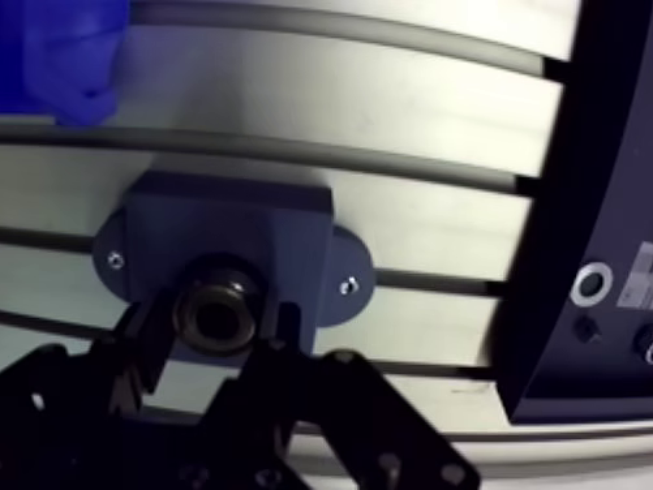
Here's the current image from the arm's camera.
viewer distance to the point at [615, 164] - 15.6 centimeters
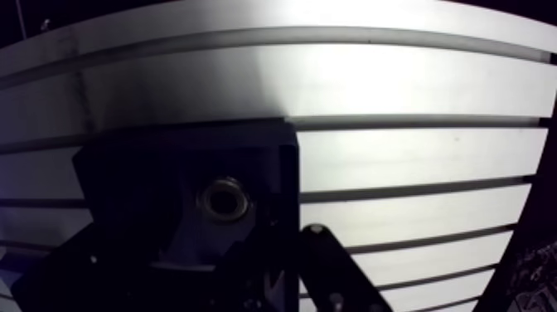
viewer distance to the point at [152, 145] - 15.3 centimeters
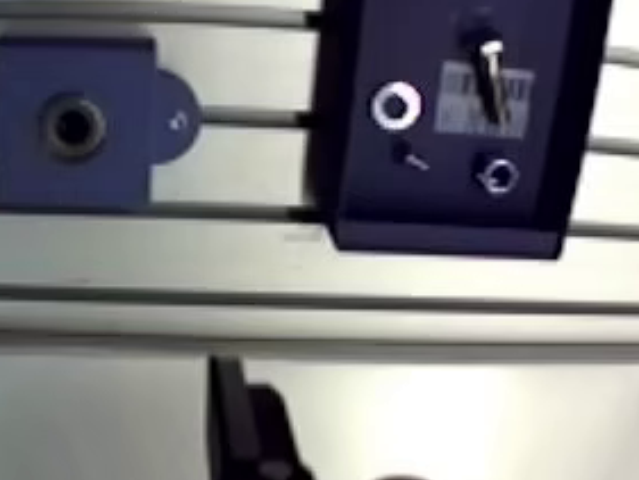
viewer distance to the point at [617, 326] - 52.1 centimeters
